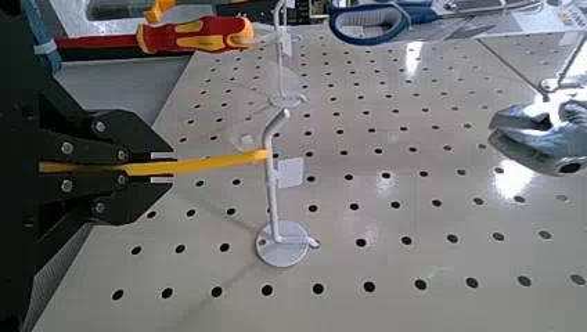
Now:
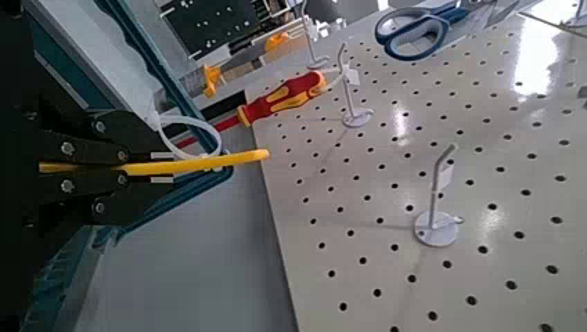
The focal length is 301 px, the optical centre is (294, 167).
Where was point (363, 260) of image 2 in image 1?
[180, 249]
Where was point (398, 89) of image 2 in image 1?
[345, 87]
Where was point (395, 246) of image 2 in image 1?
[225, 246]
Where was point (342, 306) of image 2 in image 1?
[117, 294]
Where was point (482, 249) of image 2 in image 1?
[318, 287]
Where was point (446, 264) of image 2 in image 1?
[265, 290]
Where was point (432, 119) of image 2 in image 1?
[359, 128]
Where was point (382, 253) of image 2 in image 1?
[206, 249]
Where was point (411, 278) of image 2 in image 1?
[216, 291]
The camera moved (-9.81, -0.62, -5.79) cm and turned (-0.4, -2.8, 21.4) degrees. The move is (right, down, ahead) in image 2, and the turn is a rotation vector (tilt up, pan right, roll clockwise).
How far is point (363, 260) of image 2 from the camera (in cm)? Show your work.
In image 1: (180, 249)
Lens distortion: small
Corrected for the turn = (180, 249) rotated by (0.4, 2.8, -21.4) degrees = (233, 278)
Shift in x = 233 − 363 = -130 px
Pixels from centre = 233 − 294 = -61 px
Depth = (focal length × move right − pixels from centre × move ahead) ÷ shift = (301 × (-9.81) − (-61) × (-5.79)) ÷ (-130) = (-2952.81 − 353.19) ÷ (-130) = -3306 ÷ (-130) = 25.4 cm
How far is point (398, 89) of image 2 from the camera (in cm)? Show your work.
In image 1: (345, 87)
Lens distortion: small
Corrected for the turn = (345, 87) rotated by (0.4, 2.8, -21.4) degrees = (326, 68)
Shift in x = 326 − 398 = -72 px
Pixels from centre = 326 − 294 = 32 px
Depth = (focal length × move right − pixels from centre × move ahead) ÷ shift = (301 × (-9.81) − 32 × (-5.79)) ÷ (-72) = (-2952.81 − (-185.28)) ÷ (-72) = -2767.53 ÷ (-72) = 38.4 cm
